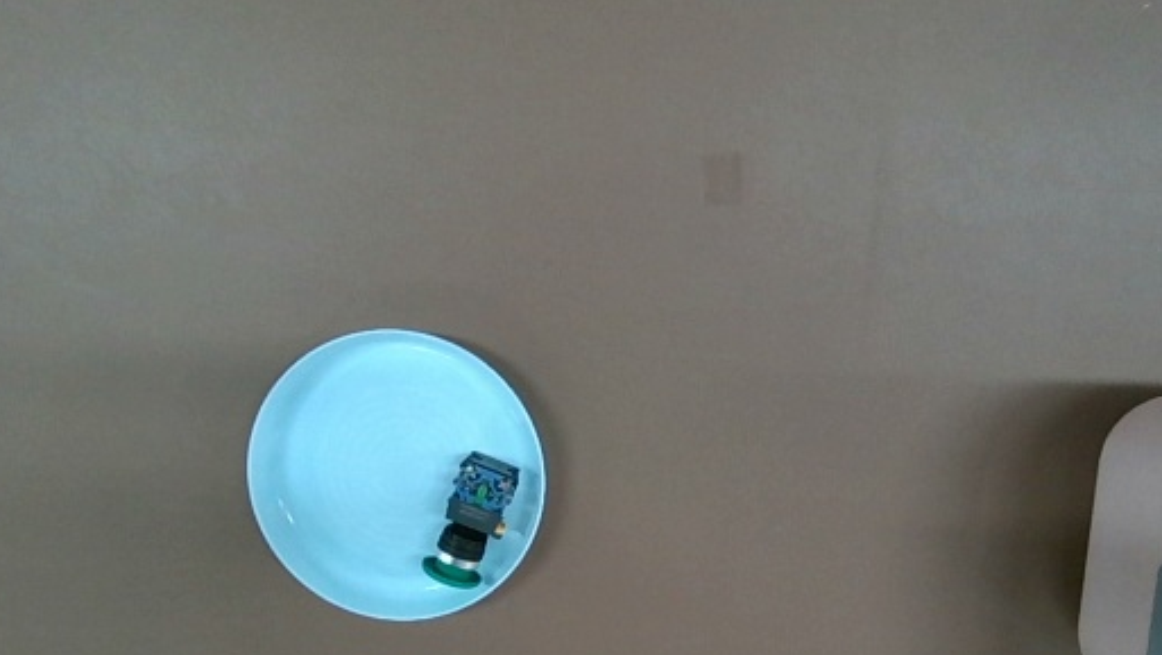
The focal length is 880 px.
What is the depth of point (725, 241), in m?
0.526
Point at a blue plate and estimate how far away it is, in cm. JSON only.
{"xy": [363, 431], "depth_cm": 54.8}
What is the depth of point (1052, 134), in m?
0.512
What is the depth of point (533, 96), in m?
0.515
